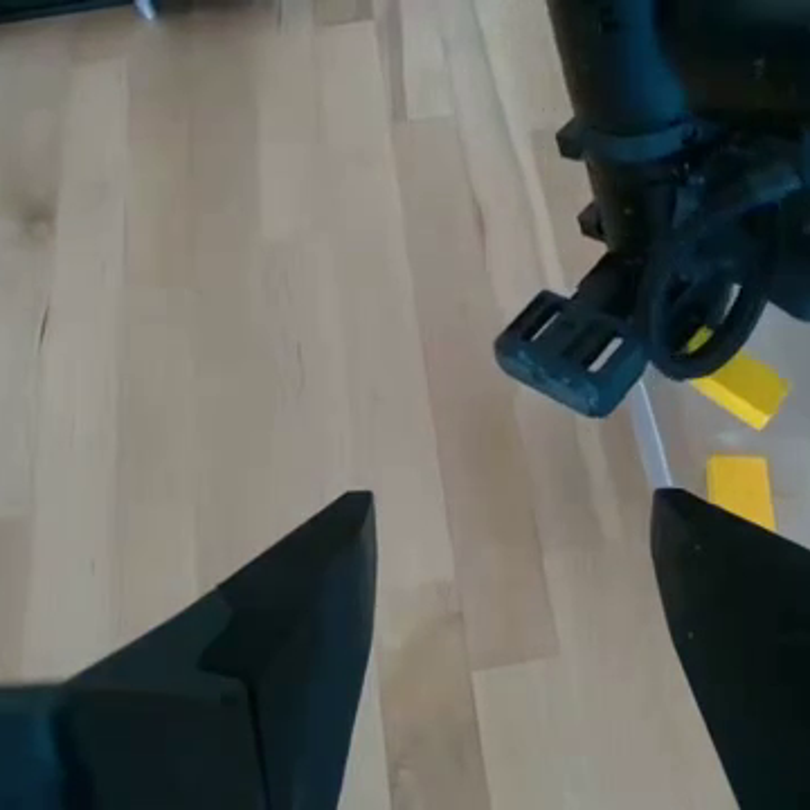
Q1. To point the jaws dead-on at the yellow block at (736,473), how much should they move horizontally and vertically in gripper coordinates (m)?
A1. right 0.140 m; down 0.114 m

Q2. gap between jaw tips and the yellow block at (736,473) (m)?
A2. 0.311 m

